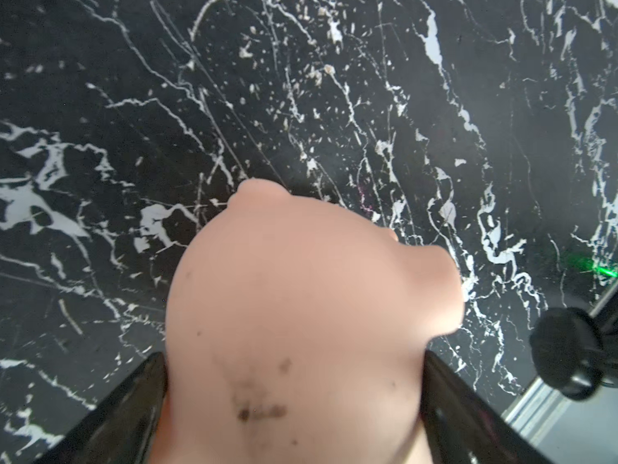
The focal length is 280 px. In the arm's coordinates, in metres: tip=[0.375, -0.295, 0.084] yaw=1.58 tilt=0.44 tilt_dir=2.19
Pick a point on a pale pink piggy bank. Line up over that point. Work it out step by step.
Pale pink piggy bank: at (308, 309)
Spot straight below the gripper: (293, 367)
Gap right in the picture ≈ -0.003 m
Gap up in the picture ≈ 0.031 m
Picture right, in the arm's axes = (cos(yaw), sin(yaw)) = (cos(1.58), sin(1.58)) = (-0.009, 1.000)
Picture up, in the arm's axes = (-sin(yaw), cos(yaw)) = (-1.000, -0.009)
Move = gap right * picture right + gap up * picture up = -0.003 * (-0.009, 1.000) + 0.031 * (-1.000, -0.009) = (-0.031, -0.003) m
Goal = tip + move = (0.375, -0.295) + (-0.031, -0.003) = (0.344, -0.298) m
Distance to move = sqrt((-0.031)^2 + (-0.003)^2) = 0.031 m
Lined up before the move (within 0.02 m)? 0.031 >= 0.02, so no
